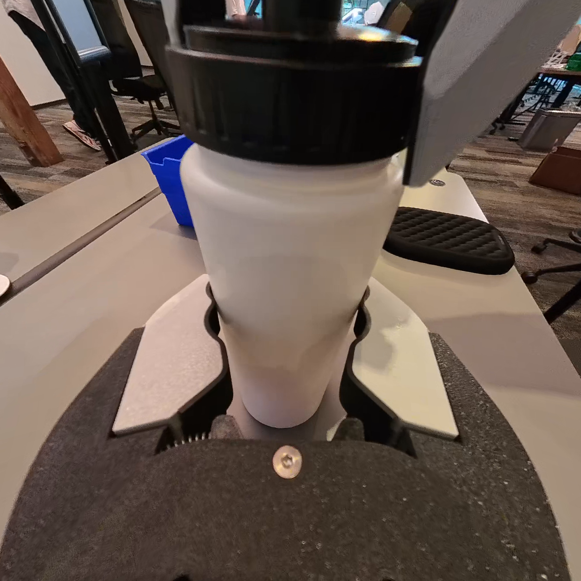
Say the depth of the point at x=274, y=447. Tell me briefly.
The point at x=274, y=447 sits about 2.0 in away.

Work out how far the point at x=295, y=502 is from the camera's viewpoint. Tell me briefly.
1.7 in or so.

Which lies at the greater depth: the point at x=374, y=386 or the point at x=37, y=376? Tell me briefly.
It's the point at x=37, y=376.

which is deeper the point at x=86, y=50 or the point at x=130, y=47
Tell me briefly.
The point at x=130, y=47 is more distant.

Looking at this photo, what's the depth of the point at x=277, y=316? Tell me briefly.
I'd say 3.4 in.

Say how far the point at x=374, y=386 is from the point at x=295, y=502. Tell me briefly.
Just about 1.4 in.

